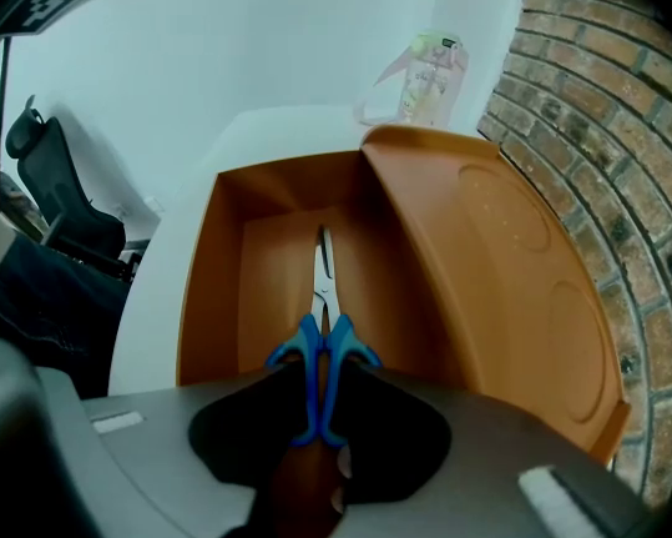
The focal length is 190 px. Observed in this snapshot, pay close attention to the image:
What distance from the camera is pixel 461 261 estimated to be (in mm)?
74

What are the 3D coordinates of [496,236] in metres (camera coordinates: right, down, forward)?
(0.086, -0.017, 0.083)

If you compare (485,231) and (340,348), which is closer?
(485,231)

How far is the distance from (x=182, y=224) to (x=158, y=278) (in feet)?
0.215

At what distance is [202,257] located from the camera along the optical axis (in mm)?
89

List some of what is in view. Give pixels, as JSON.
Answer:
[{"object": "black office chair", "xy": [54, 205]}]

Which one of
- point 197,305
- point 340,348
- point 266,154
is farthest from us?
point 266,154

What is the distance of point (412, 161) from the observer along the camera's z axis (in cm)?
11.1

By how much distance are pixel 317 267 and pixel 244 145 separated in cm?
25.5

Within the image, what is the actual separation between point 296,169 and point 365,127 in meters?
0.254

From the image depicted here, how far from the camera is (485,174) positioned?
114mm

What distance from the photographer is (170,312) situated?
0.118m

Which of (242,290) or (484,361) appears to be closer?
(484,361)

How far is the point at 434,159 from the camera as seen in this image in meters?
0.115

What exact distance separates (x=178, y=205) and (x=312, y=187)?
171mm

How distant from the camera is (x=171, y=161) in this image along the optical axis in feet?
1.588

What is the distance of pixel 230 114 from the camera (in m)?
0.382

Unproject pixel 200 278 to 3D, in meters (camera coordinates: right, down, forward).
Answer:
(-0.070, 0.005, 0.084)
